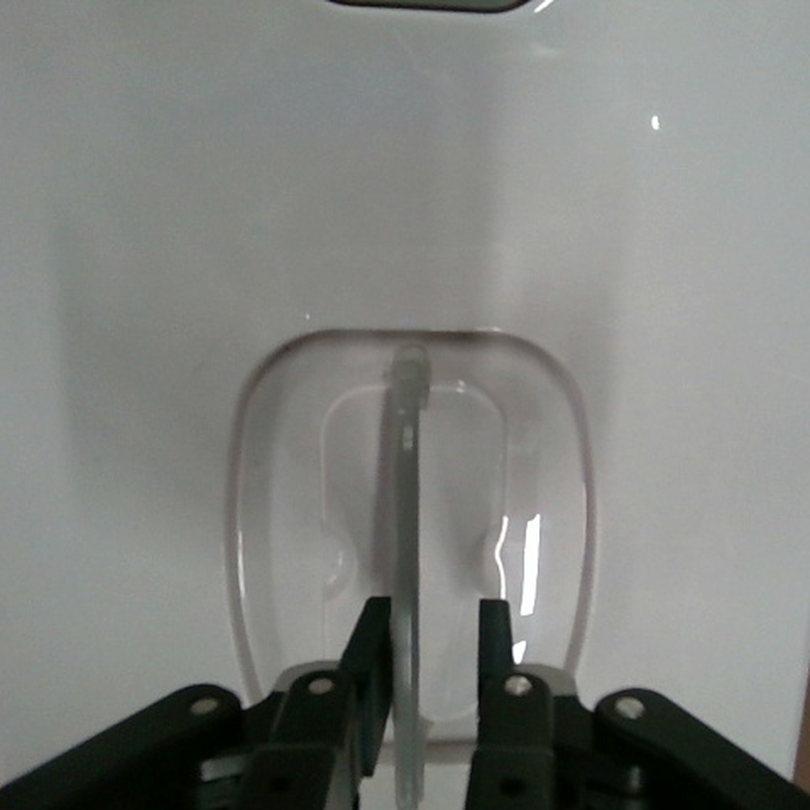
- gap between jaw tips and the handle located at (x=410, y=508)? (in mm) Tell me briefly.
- roughly 39 mm
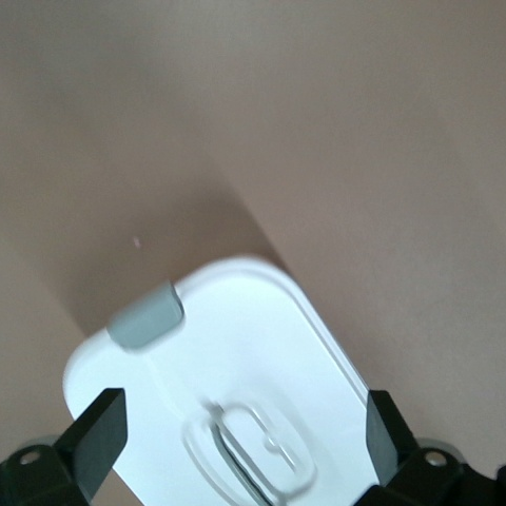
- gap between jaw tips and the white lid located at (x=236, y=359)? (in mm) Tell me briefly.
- roughly 175 mm
